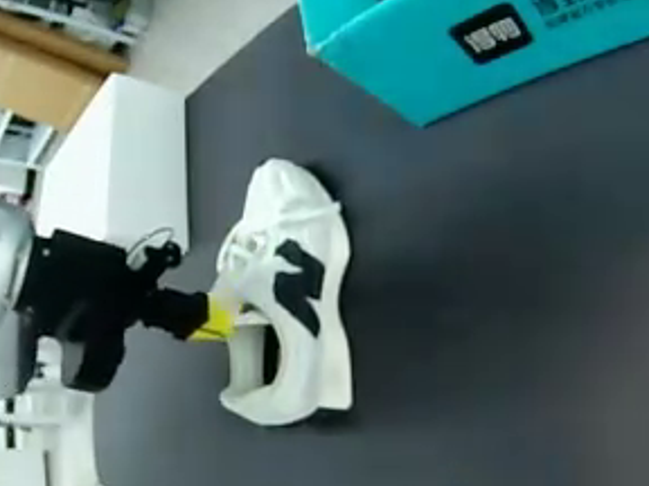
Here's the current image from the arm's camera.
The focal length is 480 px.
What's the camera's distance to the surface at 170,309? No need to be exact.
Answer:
38 cm
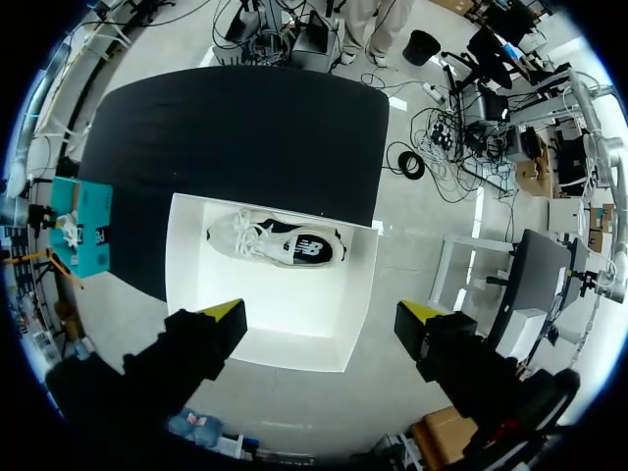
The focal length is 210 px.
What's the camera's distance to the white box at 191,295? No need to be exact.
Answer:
42 cm
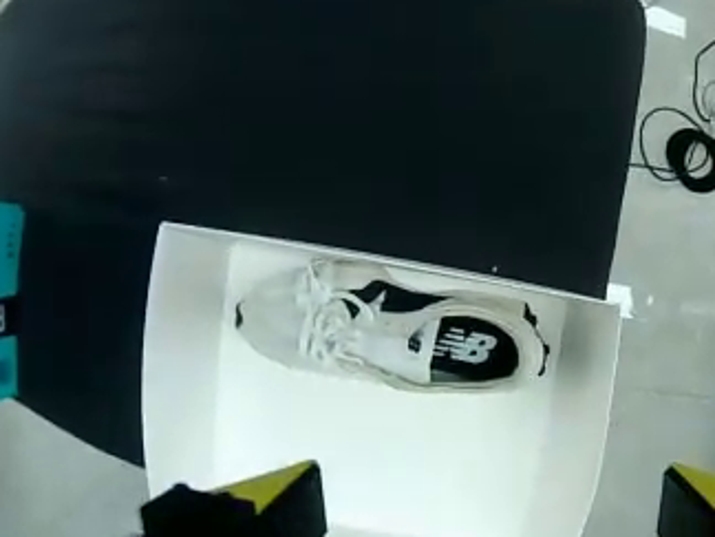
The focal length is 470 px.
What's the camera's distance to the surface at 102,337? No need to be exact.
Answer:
55 cm
